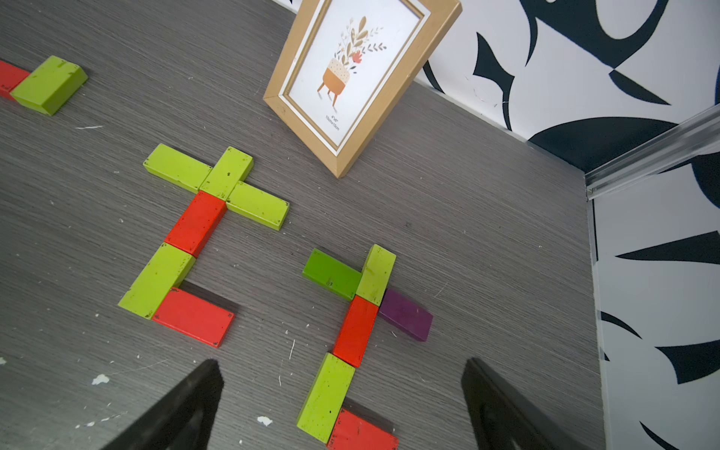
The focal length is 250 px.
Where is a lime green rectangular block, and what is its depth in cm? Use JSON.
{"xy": [323, 402], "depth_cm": 22.4}
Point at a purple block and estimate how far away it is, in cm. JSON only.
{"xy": [398, 311], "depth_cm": 26.9}
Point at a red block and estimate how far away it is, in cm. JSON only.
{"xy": [188, 314], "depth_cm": 22.3}
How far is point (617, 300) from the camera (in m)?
0.376
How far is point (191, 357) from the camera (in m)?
0.227
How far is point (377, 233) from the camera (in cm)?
30.9
